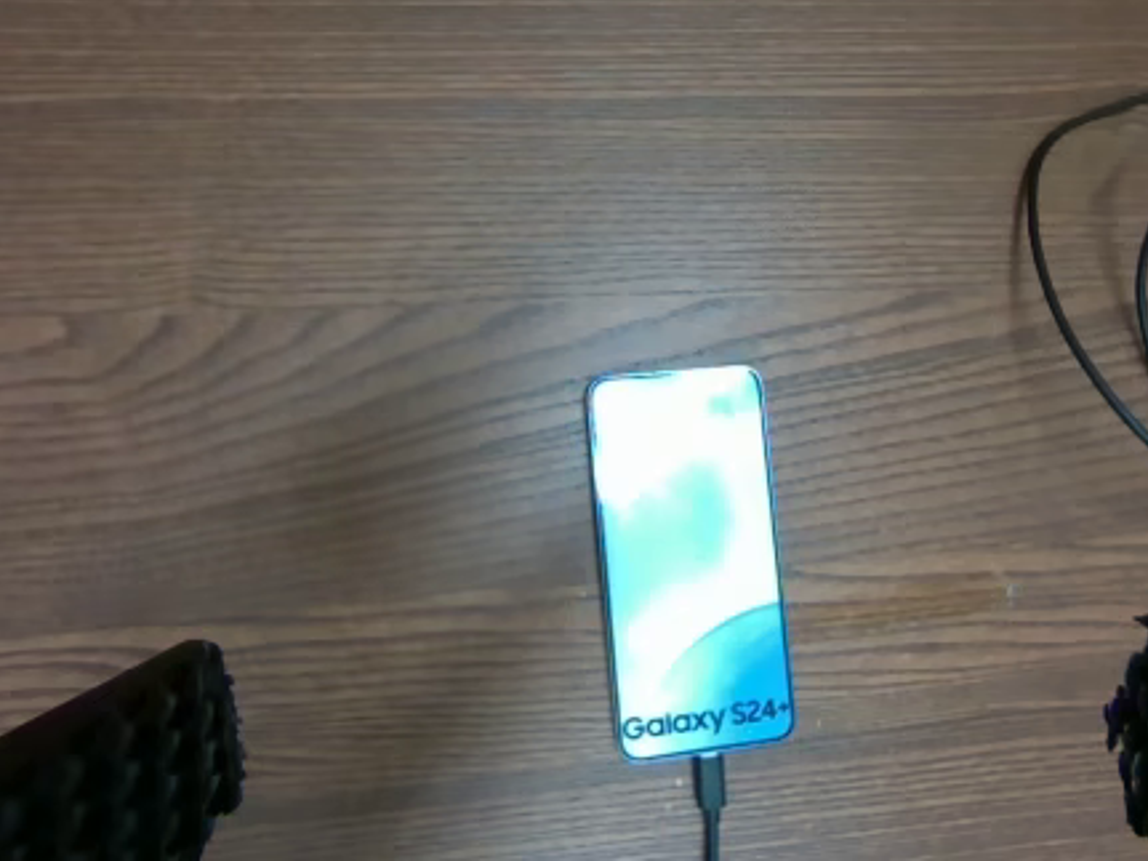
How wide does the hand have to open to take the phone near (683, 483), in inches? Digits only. 3
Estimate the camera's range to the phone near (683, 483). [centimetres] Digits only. 36
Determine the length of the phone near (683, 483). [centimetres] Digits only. 16
